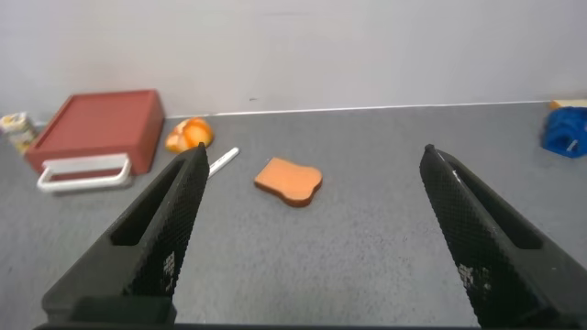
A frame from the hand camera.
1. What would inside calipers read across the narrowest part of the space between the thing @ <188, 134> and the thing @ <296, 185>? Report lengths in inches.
6.1 inches
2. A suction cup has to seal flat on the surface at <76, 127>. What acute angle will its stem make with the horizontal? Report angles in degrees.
88 degrees
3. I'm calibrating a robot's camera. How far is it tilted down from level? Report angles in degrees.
43 degrees
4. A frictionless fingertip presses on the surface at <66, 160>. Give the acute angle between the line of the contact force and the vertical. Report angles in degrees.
82 degrees
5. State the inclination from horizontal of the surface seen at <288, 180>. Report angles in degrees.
1 degree
